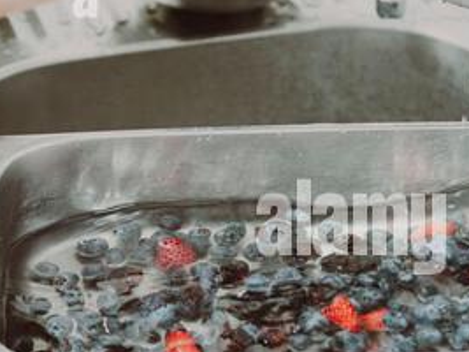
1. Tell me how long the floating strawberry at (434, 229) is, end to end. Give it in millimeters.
approx. 26 mm
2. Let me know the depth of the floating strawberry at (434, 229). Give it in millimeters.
approx. 1005 mm
